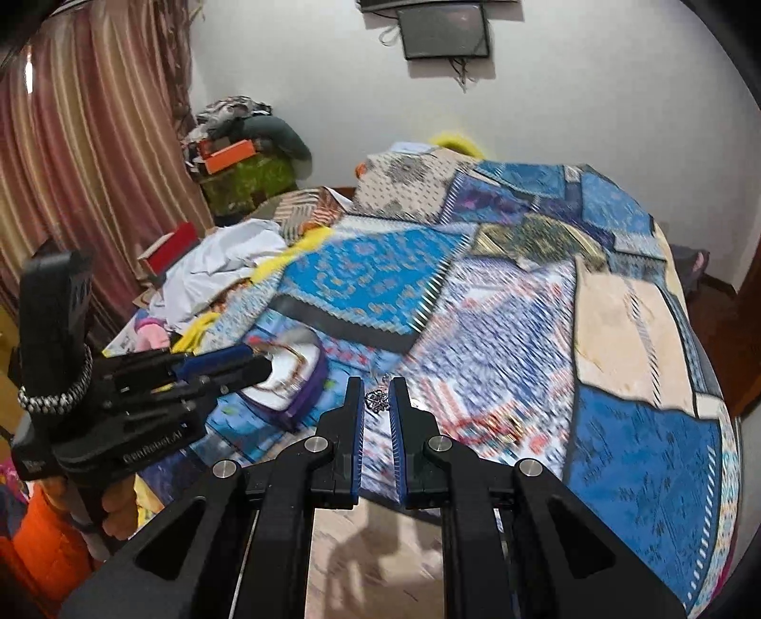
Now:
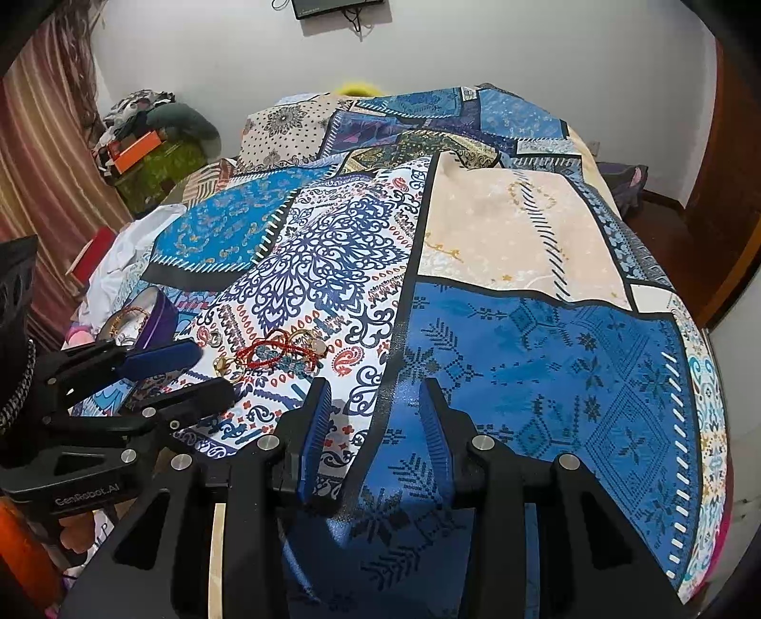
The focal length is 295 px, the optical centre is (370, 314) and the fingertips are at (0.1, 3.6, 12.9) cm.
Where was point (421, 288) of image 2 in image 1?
[583, 392]
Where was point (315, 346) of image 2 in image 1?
[517, 430]
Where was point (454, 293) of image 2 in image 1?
[600, 397]
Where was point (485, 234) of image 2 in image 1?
[612, 346]
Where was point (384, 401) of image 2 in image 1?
[565, 475]
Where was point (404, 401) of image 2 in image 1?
[578, 476]
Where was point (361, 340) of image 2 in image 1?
[548, 428]
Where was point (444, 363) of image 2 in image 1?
[598, 449]
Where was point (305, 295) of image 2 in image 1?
[505, 386]
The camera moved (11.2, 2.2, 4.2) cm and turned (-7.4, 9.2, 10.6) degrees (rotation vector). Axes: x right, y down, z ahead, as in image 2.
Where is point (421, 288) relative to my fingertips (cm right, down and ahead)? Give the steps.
In image 1: (583, 392)
Lens distortion: too large to triangulate
Depth by eye ≈ 16.6 cm
Right of the camera = (x − centre x) × depth / focal length = (421 − 370) × 16.6 / 295 = 2.9 cm
Down from the camera = (y − centre y) × depth / focal length = (288 − 314) × 16.6 / 295 = -1.5 cm
From the fingertips = (right, down, depth) − fingertips = (2.9, -1.5, 16.6) − (0.1, 3.6, 12.9) = (2.8, -5.1, 3.7) cm
Between the fingers? no
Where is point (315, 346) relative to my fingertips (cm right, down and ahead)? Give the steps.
In image 1: (517, 430)
Lens distortion: too large to triangulate
Depth by eye ≈ 15.5 cm
Right of the camera = (x − centre x) × depth / focal length = (315 − 370) × 15.5 / 295 = -2.9 cm
Down from the camera = (y − centre y) × depth / focal length = (346 − 314) × 15.5 / 295 = 1.7 cm
From the fingertips = (right, down, depth) − fingertips = (-2.9, 1.7, 15.5) − (0.1, 3.6, 12.9) = (-3.0, -1.9, 2.6) cm
Between the fingers? no
